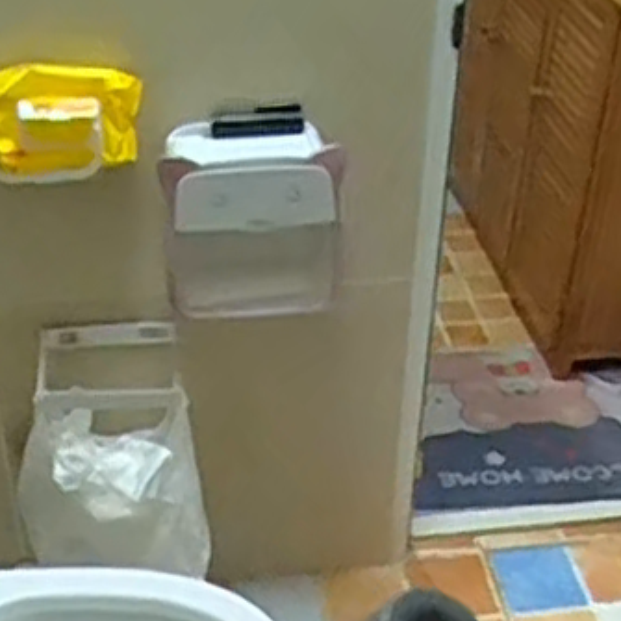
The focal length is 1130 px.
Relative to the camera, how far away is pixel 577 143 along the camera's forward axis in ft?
6.532

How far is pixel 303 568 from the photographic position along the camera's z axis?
171.2 centimetres

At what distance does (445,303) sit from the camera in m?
2.423

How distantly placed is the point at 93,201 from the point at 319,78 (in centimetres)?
32.8

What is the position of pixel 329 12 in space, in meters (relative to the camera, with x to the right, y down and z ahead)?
(0.023, -0.367, 1.422)

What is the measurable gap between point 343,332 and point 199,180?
1.205 ft

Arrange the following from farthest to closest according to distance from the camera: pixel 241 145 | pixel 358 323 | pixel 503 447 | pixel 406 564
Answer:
pixel 503 447, pixel 406 564, pixel 358 323, pixel 241 145

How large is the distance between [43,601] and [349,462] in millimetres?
540

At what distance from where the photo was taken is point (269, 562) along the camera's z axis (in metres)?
1.699

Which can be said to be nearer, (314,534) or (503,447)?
(314,534)

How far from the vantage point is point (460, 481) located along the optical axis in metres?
1.955

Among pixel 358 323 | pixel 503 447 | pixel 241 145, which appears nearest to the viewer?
pixel 241 145

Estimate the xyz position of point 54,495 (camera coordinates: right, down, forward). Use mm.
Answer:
(-336, 244, 1485)

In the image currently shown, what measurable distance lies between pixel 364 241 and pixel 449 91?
0.233m

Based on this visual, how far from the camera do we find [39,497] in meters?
1.510

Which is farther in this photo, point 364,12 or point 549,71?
point 549,71

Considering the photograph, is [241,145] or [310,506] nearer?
[241,145]

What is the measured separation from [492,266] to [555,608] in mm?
872

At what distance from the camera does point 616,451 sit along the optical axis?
1.991 meters

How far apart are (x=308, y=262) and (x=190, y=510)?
38.6cm

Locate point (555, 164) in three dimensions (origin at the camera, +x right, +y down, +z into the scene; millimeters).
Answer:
(450, -268, 2093)

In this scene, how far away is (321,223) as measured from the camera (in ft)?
4.452

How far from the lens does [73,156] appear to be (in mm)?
1320
